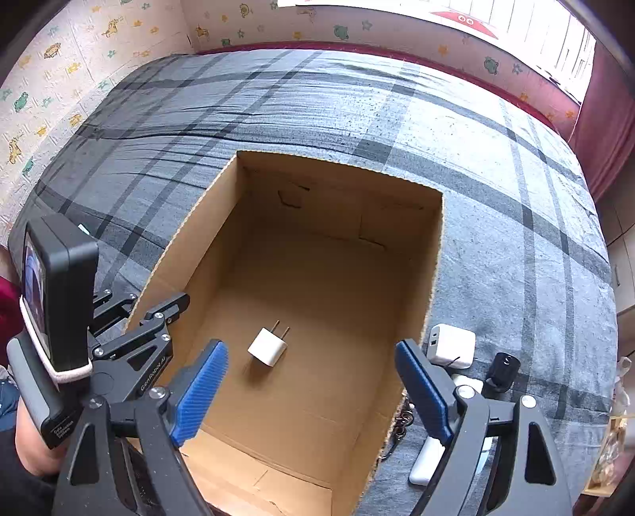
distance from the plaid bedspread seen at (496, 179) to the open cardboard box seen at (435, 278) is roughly 14.3 inches
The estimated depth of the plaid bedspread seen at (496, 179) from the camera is 13.1 inches.
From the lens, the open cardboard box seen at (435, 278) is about 5.9 inches away.
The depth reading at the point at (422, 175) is 13.2 inches.
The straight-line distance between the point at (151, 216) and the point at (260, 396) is 13.1 inches.
